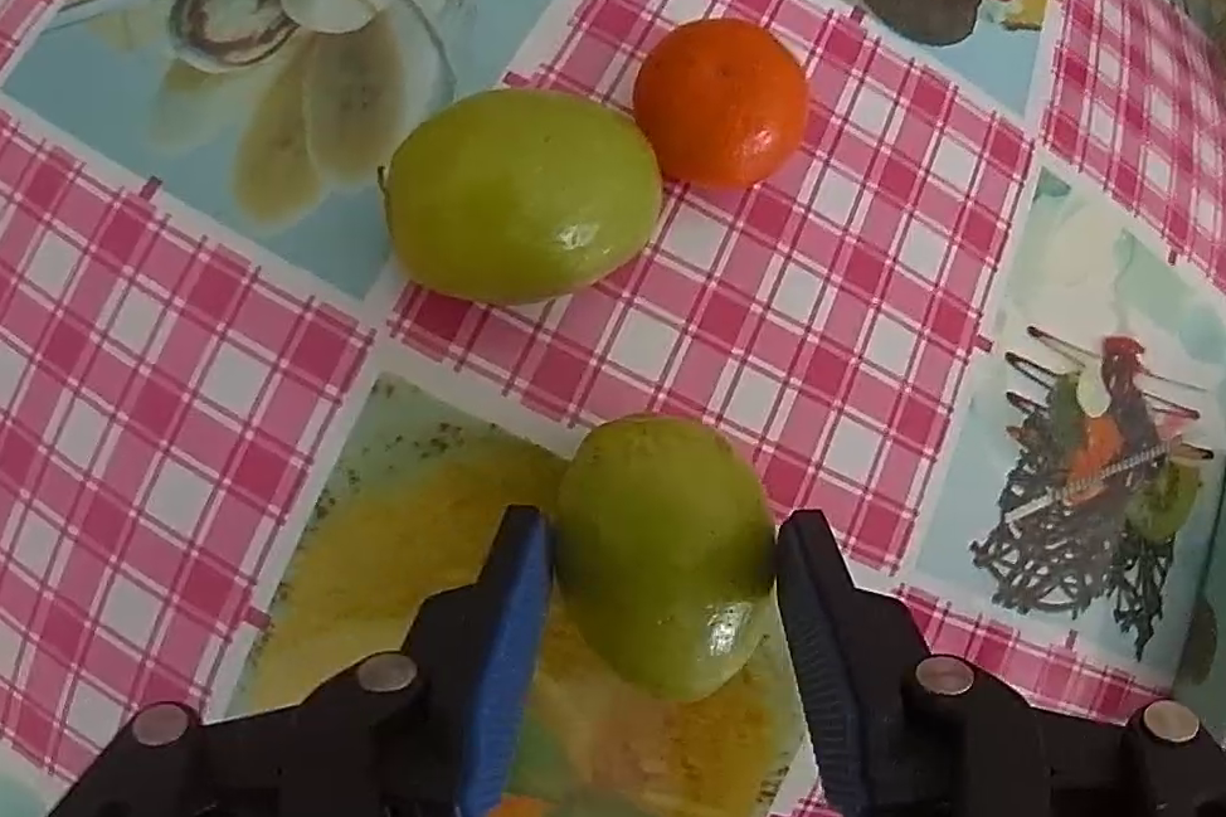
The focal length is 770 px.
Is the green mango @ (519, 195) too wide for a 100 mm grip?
nope
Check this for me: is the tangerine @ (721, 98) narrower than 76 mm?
yep
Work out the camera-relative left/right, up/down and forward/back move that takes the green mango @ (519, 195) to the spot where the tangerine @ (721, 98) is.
right 35 mm, up 22 mm and forward 20 mm
